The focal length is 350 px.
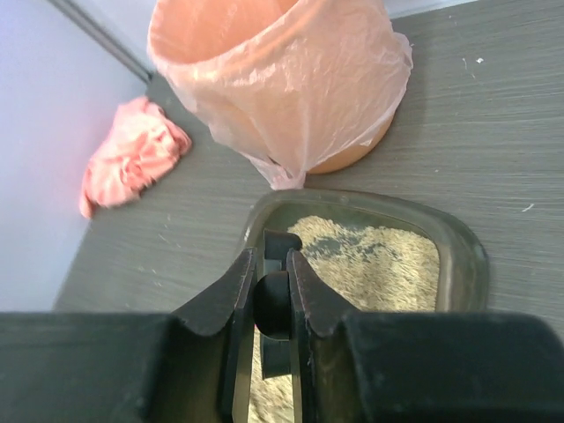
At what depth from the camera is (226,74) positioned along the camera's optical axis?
287 millimetres

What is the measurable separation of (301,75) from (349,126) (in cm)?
7.9

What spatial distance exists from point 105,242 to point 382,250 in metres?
0.545

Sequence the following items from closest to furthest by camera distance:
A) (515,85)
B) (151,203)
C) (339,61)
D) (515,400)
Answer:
(515,400)
(339,61)
(515,85)
(151,203)

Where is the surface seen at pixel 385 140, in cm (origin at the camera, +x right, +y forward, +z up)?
(14.5, 46.3, 10.1)

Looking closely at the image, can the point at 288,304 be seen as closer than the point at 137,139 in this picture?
Yes

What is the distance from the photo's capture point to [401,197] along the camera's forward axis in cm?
42.3

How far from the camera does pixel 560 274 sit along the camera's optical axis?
0.321 meters

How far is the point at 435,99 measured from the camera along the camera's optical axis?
17.70 inches

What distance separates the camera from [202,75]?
0.966 ft

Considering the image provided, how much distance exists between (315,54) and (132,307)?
1.631ft

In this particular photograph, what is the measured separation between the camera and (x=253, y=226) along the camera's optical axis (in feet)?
1.252

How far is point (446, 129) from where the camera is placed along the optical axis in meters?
0.427

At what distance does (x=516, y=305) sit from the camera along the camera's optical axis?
0.328 metres

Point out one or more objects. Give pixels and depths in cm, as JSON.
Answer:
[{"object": "litter box", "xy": [466, 256], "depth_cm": 28.4}, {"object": "scoop handle", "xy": [272, 309], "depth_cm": 11.7}]

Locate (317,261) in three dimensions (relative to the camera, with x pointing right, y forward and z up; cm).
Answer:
(5.1, 44.0, -5.8)

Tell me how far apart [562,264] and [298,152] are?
0.905 ft

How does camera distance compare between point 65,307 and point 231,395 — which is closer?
point 231,395
